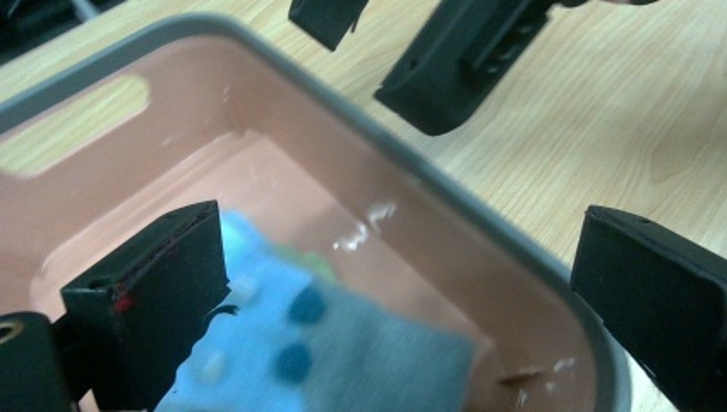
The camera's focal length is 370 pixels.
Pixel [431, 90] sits 9 cm from the camera.
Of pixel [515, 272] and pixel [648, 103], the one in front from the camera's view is pixel [515, 272].
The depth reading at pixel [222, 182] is 25 cm.
